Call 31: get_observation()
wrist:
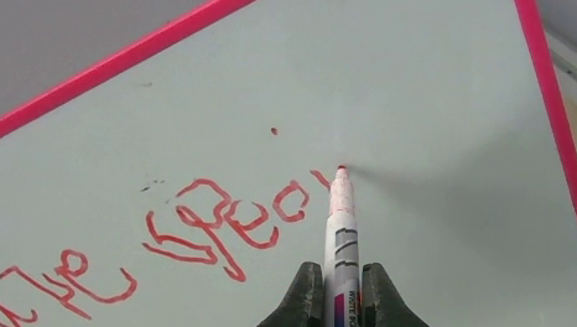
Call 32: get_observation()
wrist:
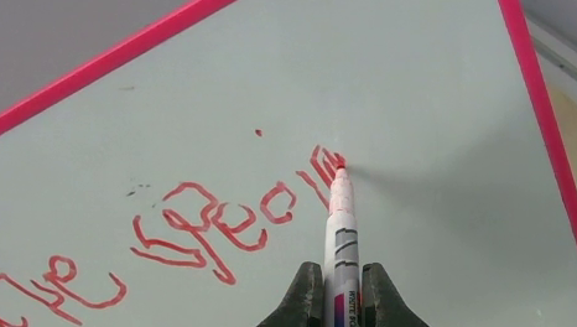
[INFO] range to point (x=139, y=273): 234 millimetres
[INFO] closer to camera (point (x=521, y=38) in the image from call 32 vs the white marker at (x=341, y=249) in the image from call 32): The white marker at (x=341, y=249) in the image from call 32
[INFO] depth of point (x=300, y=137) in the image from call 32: 193 millimetres
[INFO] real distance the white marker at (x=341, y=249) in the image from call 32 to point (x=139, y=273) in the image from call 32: 123 millimetres
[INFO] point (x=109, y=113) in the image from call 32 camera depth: 196 millimetres
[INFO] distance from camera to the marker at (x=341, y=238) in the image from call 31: 143 millimetres
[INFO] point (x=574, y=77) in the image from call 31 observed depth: 414 millimetres
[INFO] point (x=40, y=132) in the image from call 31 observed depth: 206 millimetres
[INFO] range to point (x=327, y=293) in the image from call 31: 125 millimetres
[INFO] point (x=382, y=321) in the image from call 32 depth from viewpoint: 101 millimetres
